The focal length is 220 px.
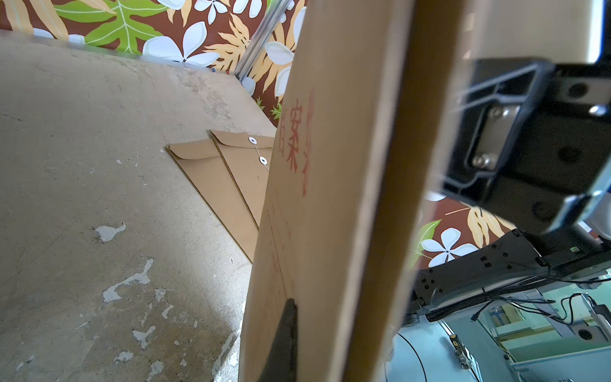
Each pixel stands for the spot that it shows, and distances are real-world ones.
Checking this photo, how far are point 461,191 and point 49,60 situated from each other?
1.870ft

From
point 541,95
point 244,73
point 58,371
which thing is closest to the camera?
point 541,95

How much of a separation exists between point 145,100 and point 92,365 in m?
0.409

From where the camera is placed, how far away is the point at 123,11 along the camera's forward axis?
42.6 centimetres

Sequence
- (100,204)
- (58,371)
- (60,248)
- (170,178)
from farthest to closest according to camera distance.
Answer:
(170,178) → (100,204) → (60,248) → (58,371)

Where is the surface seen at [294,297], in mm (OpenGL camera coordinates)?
(-4, -37, -82)

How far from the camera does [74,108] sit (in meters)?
0.323

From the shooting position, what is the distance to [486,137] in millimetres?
106

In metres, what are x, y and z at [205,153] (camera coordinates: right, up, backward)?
(-0.209, 0.072, -0.450)

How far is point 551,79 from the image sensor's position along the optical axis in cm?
9.4

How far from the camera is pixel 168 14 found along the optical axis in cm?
48.9

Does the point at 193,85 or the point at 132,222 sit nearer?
the point at 132,222

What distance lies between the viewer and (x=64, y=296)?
21.9 centimetres

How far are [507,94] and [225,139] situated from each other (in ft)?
1.660

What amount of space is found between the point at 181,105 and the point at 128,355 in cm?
43.9

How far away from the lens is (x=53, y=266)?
0.225 meters

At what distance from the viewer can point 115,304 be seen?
0.243 m

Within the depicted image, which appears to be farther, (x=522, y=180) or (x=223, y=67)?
(x=223, y=67)

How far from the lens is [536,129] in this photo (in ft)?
0.330

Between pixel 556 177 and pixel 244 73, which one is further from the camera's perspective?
pixel 244 73

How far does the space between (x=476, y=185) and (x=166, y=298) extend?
0.340 m

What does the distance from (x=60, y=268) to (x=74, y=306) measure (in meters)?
0.042

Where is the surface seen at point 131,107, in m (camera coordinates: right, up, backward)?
(-0.320, 0.144, -0.394)
